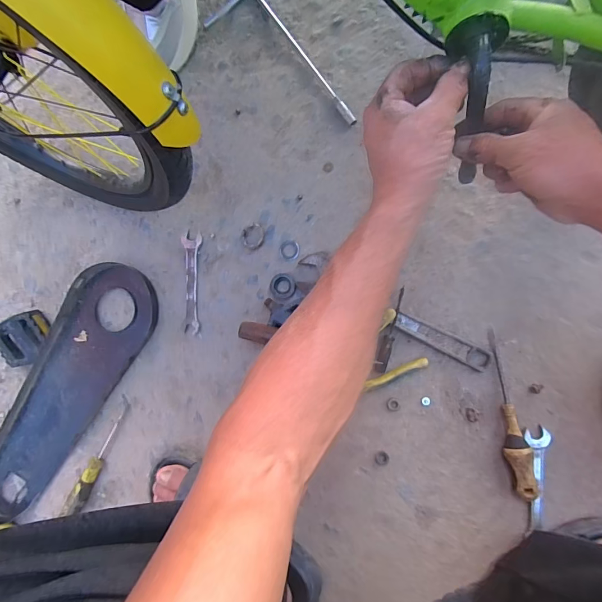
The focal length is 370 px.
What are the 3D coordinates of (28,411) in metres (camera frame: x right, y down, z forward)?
(-0.442, 0.180, 0.601)

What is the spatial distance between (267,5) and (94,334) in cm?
58.5

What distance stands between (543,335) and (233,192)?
19.33 inches

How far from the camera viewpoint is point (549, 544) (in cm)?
42.5

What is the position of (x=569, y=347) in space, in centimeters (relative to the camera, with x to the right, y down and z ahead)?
(36.0, 6.2, 49.7)

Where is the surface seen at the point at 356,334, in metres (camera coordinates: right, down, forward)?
(0.044, 0.027, 0.294)

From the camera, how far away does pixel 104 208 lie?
23.42 inches

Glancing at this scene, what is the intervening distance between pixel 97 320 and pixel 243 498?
1.565 feet

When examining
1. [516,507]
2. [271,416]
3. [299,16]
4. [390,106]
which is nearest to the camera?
[271,416]

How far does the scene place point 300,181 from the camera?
557mm

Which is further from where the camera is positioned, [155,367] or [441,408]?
[155,367]

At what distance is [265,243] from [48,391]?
425 mm

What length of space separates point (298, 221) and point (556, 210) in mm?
334

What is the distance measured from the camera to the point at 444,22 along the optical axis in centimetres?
28.5

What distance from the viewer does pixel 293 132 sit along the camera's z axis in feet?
1.86

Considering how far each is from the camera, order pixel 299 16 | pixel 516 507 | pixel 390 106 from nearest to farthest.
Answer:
pixel 390 106 < pixel 516 507 < pixel 299 16

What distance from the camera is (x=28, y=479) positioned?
0.60 metres

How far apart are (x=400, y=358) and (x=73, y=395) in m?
0.52

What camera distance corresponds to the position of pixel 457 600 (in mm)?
472

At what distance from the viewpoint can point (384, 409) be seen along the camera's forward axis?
1.726ft

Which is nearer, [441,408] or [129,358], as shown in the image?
[441,408]

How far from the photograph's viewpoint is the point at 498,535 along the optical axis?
50.0cm
